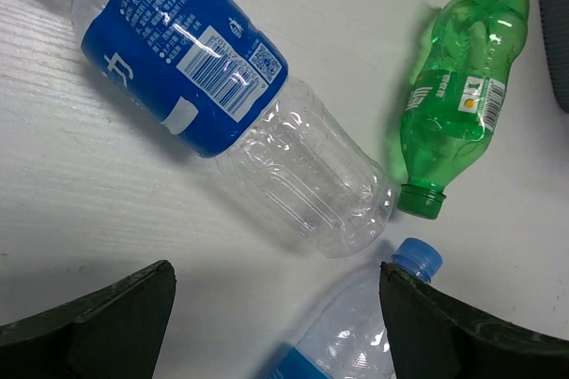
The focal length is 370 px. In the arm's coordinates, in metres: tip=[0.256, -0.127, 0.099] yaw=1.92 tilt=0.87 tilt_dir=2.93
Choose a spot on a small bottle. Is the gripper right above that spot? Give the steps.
Small bottle: at (480, 35)
Going straight down, the gripper lands at: (204, 234)
Gap right in the picture ≈ 0.170 m
Gap up in the picture ≈ 0.125 m
Picture right, in the arm's axes = (cos(yaw), sin(yaw)) = (cos(1.92), sin(1.92)) = (-0.342, 0.940)
Picture up, in the arm's axes = (-sin(yaw), cos(yaw)) = (-0.940, -0.342)
Move = gap right · picture right + gap up · picture up = 0.170 · (-0.342, 0.940) + 0.125 · (-0.940, -0.342) = (-0.176, 0.117) m
Goal = tip + move = (0.256, -0.127) + (-0.176, 0.117) = (0.080, -0.010) m
Distance to move = √((-0.176)² + 0.117²) = 0.211 m
Lined up (within 0.02 m)? 0.211 ≥ 0.02, so no
